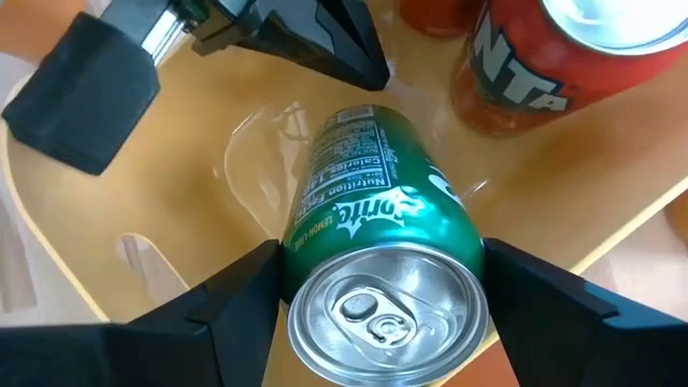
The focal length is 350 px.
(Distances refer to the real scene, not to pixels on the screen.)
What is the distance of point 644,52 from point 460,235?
0.076 m

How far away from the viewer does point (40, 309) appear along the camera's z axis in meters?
0.271

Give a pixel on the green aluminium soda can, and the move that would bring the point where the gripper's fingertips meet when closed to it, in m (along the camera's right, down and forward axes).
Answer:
[378, 290], offset (-0.004, 0.006, -0.022)

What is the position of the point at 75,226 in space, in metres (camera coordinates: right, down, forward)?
(-0.122, 0.014, 0.152)

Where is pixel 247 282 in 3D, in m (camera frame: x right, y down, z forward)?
(-0.022, 0.019, 0.074)

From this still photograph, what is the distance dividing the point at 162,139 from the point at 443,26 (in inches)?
7.14

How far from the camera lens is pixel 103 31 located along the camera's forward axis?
83 mm

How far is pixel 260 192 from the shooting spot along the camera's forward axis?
247mm

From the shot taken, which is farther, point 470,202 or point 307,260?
point 470,202

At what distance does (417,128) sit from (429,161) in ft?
0.395

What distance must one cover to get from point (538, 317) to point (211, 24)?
0.393ft

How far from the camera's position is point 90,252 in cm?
15.0

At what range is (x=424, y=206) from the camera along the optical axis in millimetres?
88

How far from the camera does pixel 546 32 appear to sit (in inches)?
4.15

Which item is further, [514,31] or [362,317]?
[514,31]

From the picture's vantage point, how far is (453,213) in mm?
92

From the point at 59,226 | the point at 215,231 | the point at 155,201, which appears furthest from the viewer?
the point at 215,231

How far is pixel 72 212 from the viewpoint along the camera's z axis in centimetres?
15.5
